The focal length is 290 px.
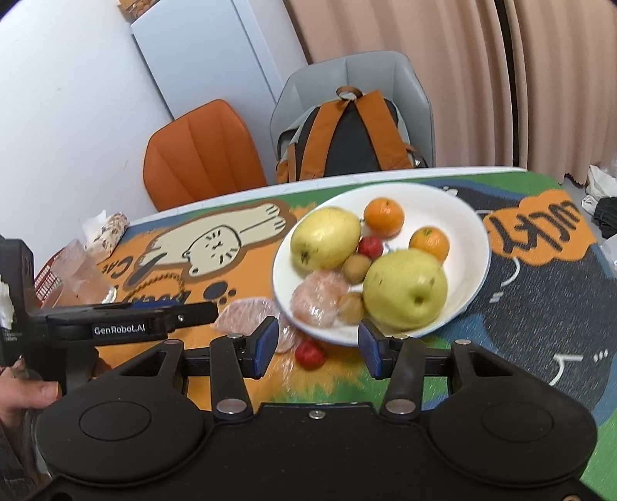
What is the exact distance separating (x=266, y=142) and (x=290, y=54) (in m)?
0.43

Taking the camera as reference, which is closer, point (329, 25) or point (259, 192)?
point (259, 192)

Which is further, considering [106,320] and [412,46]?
[412,46]

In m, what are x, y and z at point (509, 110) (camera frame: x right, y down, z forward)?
(0.956, -0.719, 1.056)

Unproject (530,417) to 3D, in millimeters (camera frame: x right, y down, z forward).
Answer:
(47, 36, 43)

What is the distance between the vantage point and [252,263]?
368 mm

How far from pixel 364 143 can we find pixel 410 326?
53.6 centimetres

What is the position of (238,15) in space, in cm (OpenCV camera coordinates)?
(-27.7, -84.5, 72.6)

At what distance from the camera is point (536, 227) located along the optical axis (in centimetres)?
25.5

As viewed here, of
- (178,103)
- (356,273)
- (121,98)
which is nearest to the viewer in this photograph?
(356,273)

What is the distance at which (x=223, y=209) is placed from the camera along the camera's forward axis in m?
0.52

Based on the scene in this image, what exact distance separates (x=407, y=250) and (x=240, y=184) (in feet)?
3.21

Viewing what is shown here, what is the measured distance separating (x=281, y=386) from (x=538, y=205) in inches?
13.96

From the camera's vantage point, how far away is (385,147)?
60.2 cm

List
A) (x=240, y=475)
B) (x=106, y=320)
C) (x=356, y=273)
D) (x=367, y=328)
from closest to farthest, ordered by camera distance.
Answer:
1. (x=240, y=475)
2. (x=367, y=328)
3. (x=106, y=320)
4. (x=356, y=273)

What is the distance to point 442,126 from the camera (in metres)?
1.27

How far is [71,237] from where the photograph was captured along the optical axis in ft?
2.26

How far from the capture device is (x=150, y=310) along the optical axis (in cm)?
17.0

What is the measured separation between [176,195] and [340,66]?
78.4 centimetres

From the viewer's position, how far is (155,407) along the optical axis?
0.05 m

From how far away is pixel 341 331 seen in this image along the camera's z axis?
0.22 metres

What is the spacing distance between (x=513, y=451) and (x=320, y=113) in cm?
77.7

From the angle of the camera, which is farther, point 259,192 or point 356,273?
point 259,192
